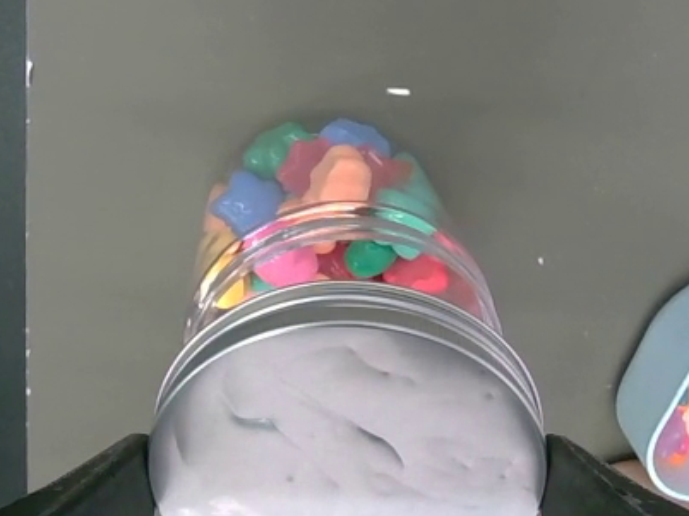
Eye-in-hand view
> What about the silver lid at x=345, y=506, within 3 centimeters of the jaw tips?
yes
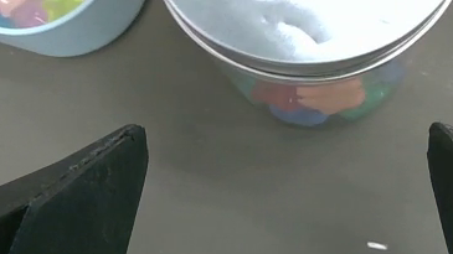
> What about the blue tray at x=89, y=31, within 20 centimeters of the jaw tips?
yes
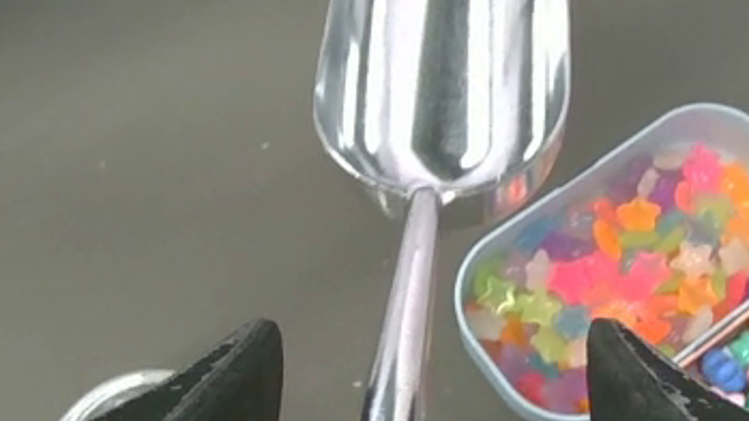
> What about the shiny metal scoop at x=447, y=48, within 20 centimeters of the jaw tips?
yes
